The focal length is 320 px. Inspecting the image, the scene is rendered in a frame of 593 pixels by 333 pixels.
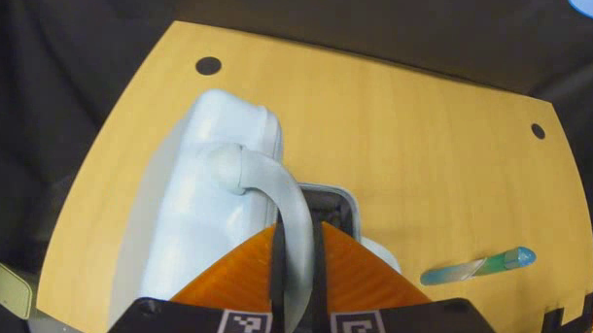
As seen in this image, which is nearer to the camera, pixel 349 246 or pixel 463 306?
pixel 463 306

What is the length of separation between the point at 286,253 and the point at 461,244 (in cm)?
43.1

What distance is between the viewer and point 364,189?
0.465m

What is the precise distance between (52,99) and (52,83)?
0.052 m

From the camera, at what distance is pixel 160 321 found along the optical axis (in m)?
0.071

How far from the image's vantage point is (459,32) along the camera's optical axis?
0.461 m

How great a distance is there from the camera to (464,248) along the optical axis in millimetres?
445

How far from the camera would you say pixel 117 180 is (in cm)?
42.1

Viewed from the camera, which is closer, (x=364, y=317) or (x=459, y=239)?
(x=364, y=317)

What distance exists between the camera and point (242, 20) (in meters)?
0.545

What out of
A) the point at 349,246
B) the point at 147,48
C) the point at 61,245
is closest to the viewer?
the point at 349,246

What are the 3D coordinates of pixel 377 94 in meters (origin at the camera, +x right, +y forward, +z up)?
(0.157, 0.566, 0.153)

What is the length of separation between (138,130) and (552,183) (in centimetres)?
83.4

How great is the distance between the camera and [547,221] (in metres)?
0.476

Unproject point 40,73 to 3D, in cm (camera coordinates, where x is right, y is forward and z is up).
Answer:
(-68.5, 58.4, 22.7)

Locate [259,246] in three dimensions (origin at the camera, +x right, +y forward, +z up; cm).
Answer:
(-1.5, 12.6, -3.8)

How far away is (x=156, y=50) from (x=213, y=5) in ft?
0.522

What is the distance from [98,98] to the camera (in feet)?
2.643

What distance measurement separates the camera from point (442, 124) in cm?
55.7

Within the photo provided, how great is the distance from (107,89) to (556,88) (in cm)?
123.7

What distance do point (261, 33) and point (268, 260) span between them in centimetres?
59.0

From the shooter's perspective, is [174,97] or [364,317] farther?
[174,97]

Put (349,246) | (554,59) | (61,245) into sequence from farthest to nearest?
(554,59) > (61,245) > (349,246)
